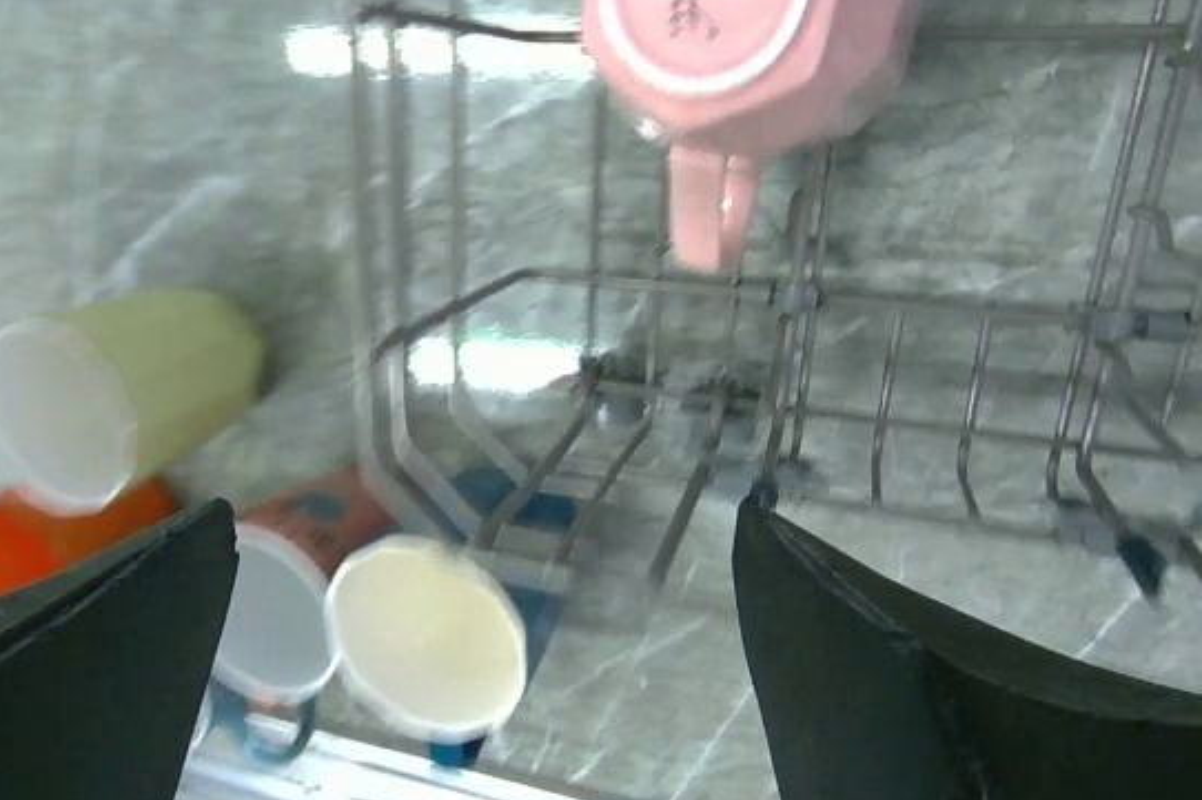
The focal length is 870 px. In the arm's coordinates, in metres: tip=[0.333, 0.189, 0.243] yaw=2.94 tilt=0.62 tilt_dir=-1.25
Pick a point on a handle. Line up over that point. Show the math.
Handle: at (710, 185)
Spot straight below the gripper: (699, 272)
Offset right in the picture: about 0.018 m
Offset up in the picture: about 0.046 m
Picture right, in the arm's axes = (cos(yaw), sin(yaw)) = (cos(2.94), sin(2.94)) = (-0.980, 0.200)
Picture up, in the arm's axes = (-sin(yaw), cos(yaw)) = (-0.200, -0.980)
Move = offset right * picture right + offset up * picture up = 0.018 * (-0.980, 0.200) + 0.046 * (-0.200, -0.980) = (-0.027, -0.041) m
Target = tip + move = (0.333, 0.189) + (-0.027, -0.041) = (0.306, 0.148) m
Distance to move = sqrt((-0.027)^2 + (-0.041)^2) = 0.049 m
Lined up before the move (within 0.02 m)? 0.049 >= 0.02, so no
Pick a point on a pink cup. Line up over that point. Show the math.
Pink cup: at (746, 9)
Spot straight below the gripper: (699, 272)
Offset right in the picture: about 0.028 m
Offset up in the picture: about 0.086 m
Picture right, in the arm's axes = (cos(yaw), sin(yaw)) = (cos(2.94), sin(2.94)) = (-0.980, 0.200)
Picture up, in the arm's axes = (-sin(yaw), cos(yaw)) = (-0.200, -0.980)
Move = offset right * picture right + offset up * picture up = 0.028 * (-0.980, 0.200) + 0.086 * (-0.200, -0.980) = (-0.045, -0.079) m
Target = tip + move = (0.333, 0.189) + (-0.045, -0.079) = (0.288, 0.110) m
Distance to move = sqrt((-0.045)^2 + (-0.079)^2) = 0.091 m
Lined up before the move (within 0.02 m)? 0.091 >= 0.02, so no
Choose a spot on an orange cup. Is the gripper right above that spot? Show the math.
Orange cup: at (7, 541)
Spot straight below the gripper: (699, 272)
Offset right in the picture: about -0.347 m
Offset up in the picture: about -0.153 m
Picture right, in the arm's axes = (cos(yaw), sin(yaw)) = (cos(2.94), sin(2.94)) = (-0.980, 0.200)
Picture up, in the arm's axes = (-sin(yaw), cos(yaw)) = (-0.200, -0.980)
Move = offset right * picture right + offset up * picture up = -0.347 * (-0.980, 0.200) + (-0.153) * (-0.200, -0.980) = (0.371, 0.081) m
Target = tip + move = (0.333, 0.189) + (0.371, 0.081) = (0.704, 0.270) m
Distance to move = sqrt(0.371^2 + 0.081^2) = 0.380 m
Lined up (within 0.02 m)? 0.380 >= 0.02, so no
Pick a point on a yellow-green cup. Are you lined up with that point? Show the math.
Yellow-green cup: at (178, 342)
Spot straight below the gripper: (699, 272)
Offset right in the picture: about -0.211 m
Offset up in the picture: about -0.030 m
Picture right, in the arm's axes = (cos(yaw), sin(yaw)) = (cos(2.94), sin(2.94)) = (-0.980, 0.200)
Picture up, in the arm's axes = (-sin(yaw), cos(yaw)) = (-0.200, -0.980)
Move = offset right * picture right + offset up * picture up = -0.211 * (-0.980, 0.200) + (-0.030) * (-0.200, -0.980) = (0.213, -0.013) m
Target = tip + move = (0.333, 0.189) + (0.213, -0.013) = (0.546, 0.176) m
Distance to move = sqrt(0.213^2 + (-0.013)^2) = 0.213 m
Lined up (within 0.02 m)? 0.213 >= 0.02, so no
